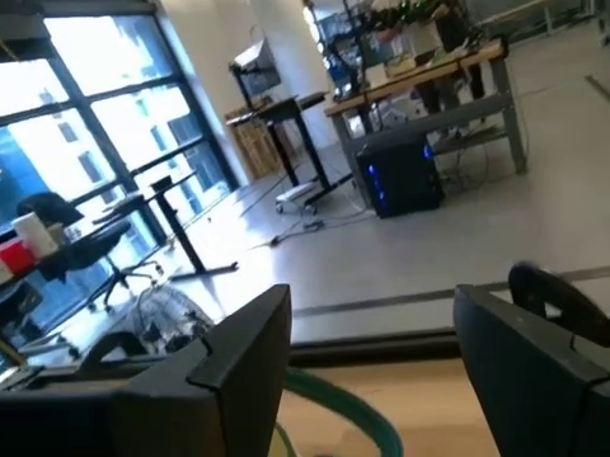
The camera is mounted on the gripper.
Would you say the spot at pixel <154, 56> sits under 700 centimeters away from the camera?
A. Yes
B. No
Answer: A. Yes
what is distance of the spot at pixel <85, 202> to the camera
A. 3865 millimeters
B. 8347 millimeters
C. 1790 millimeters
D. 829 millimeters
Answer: A. 3865 millimeters
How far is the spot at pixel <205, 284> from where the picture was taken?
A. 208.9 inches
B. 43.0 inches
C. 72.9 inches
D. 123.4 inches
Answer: D. 123.4 inches
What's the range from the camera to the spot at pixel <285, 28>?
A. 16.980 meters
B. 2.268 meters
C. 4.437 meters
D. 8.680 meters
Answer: C. 4.437 meters
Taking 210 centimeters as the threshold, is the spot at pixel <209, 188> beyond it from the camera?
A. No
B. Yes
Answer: B. Yes
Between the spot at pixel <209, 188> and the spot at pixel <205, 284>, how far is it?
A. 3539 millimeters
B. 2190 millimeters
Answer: B. 2190 millimeters
